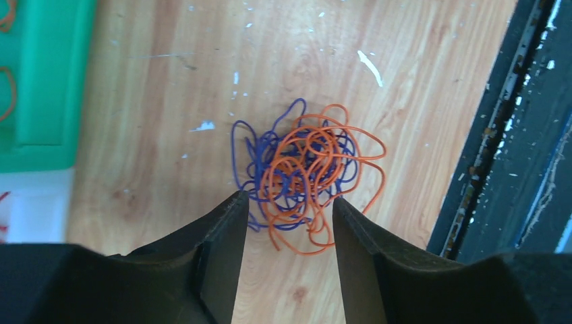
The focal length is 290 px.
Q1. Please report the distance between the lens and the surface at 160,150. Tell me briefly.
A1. The range from the camera to the surface at 160,150 is 0.217m.

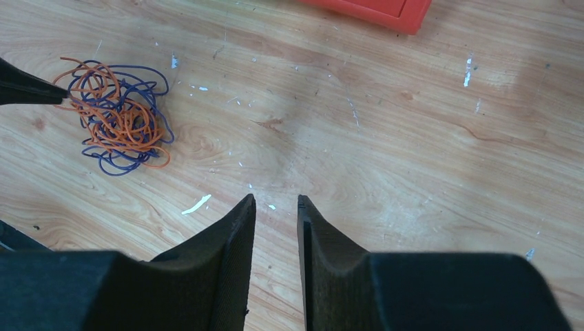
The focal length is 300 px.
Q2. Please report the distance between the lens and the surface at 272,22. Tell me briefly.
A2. The range from the camera to the surface at 272,22 is 0.260m.

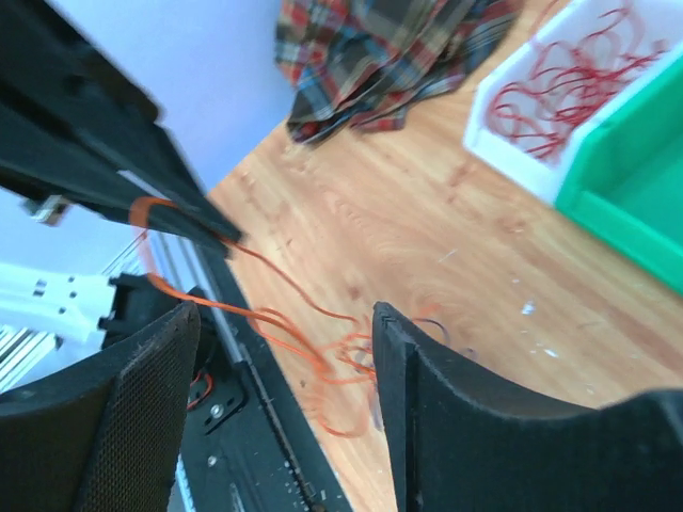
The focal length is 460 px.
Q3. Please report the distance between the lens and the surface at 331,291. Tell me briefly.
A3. The range from the camera to the surface at 331,291 is 0.517m.

